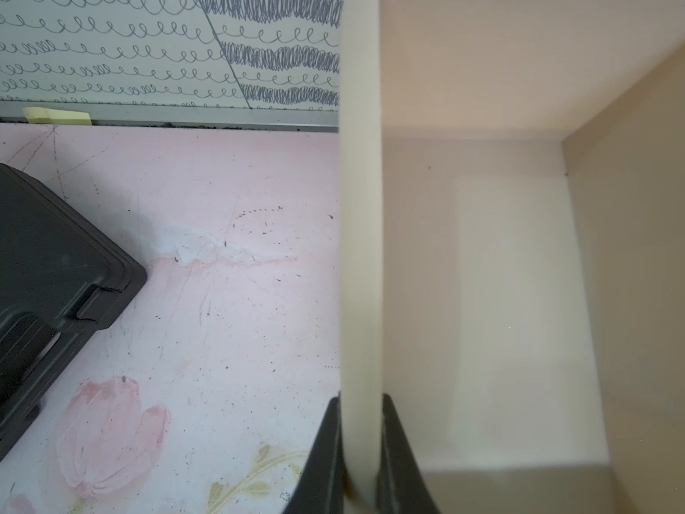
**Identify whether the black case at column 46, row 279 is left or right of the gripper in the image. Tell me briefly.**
Easy: left.

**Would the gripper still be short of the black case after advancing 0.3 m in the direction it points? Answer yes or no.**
no

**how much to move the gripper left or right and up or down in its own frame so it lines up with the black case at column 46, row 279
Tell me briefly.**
Go 0.282 m to the left and 0.052 m down.

